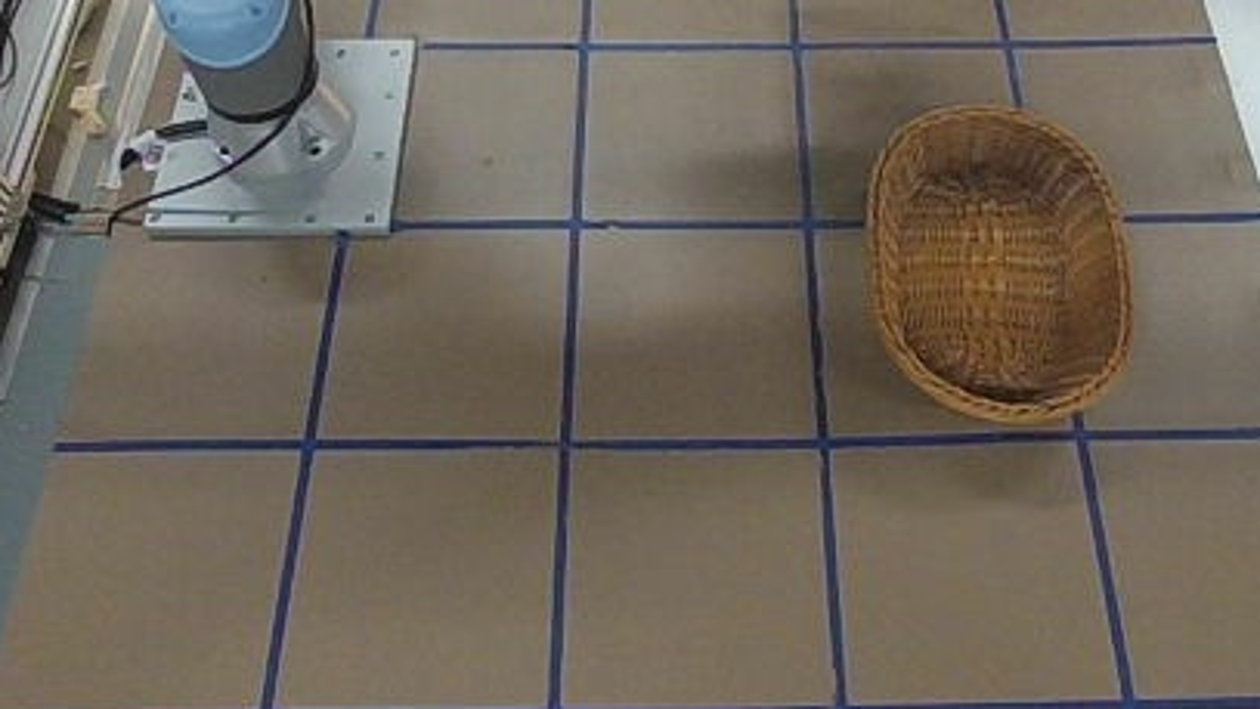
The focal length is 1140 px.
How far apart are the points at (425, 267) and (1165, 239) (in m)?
0.755
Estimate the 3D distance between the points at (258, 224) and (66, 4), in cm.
138.7
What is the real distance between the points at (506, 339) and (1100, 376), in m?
0.556
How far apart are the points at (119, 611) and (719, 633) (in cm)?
52.2
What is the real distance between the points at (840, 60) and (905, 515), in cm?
53.3
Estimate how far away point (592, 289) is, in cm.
114.7
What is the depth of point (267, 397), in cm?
108.9
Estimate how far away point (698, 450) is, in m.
1.059
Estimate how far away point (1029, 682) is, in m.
0.955
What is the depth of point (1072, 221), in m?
1.137
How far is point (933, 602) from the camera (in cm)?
98.9
